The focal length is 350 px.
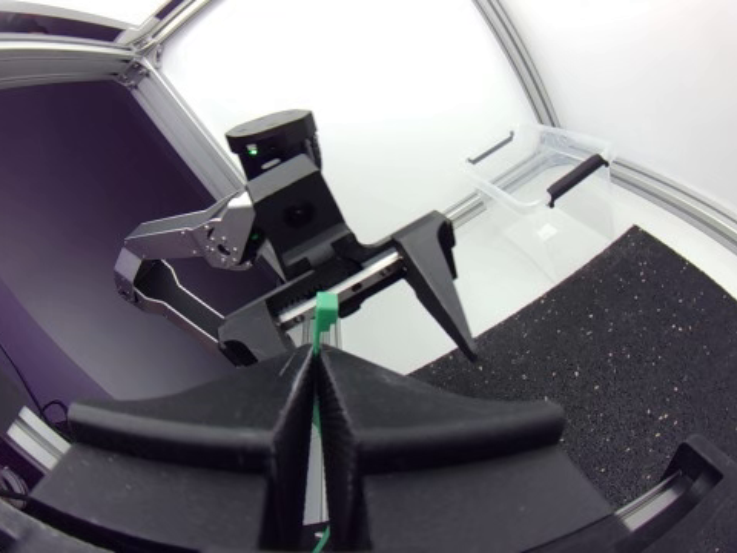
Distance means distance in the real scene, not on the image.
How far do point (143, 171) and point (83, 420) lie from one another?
98.61 inches

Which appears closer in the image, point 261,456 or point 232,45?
point 261,456

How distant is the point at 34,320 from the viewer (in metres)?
0.879

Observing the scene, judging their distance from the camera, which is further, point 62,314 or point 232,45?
point 62,314

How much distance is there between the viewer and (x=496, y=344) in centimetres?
48.7

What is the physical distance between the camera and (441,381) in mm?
495

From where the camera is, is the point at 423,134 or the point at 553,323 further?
the point at 423,134

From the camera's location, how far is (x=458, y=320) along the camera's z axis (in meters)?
0.162

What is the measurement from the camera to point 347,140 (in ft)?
2.379

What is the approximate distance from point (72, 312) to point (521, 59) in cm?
179.5

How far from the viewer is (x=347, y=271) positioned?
21.0 cm

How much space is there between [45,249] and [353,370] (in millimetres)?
1696

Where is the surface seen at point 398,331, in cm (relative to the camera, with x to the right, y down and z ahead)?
(5.8, 10.4, 66.1)

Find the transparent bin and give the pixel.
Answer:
[542,194]

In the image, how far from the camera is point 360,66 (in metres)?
0.648

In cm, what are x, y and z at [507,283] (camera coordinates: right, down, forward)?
(24.6, 1.4, 58.2)

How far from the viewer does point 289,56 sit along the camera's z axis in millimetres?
618

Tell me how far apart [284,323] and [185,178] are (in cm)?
270.7
